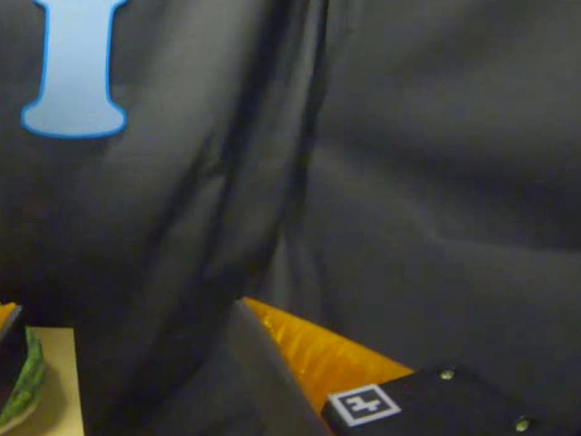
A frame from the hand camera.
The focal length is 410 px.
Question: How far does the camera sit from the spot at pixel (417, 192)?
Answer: That's 24.7 inches.

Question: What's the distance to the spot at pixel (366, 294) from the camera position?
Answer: 27.1 inches or so.

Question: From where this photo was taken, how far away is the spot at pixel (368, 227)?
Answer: Approximately 27.3 inches.

